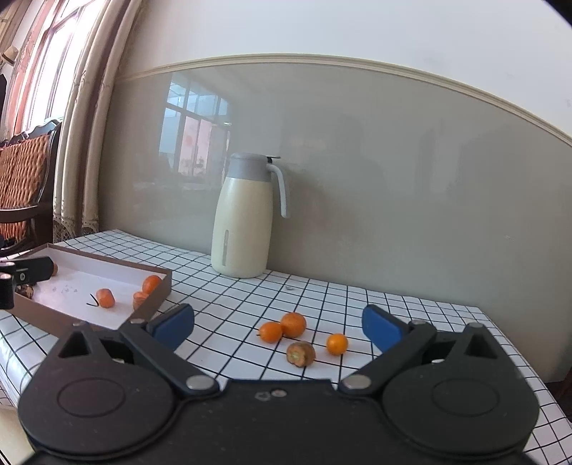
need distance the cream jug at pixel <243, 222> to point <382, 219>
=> about 32.5 cm
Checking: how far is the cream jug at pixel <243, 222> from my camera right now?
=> about 56.5 cm
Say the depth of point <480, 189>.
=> about 52.1 cm
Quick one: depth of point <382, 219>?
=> about 60.4 cm
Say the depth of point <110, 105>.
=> about 75.7 cm
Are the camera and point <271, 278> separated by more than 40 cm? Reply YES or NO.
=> YES
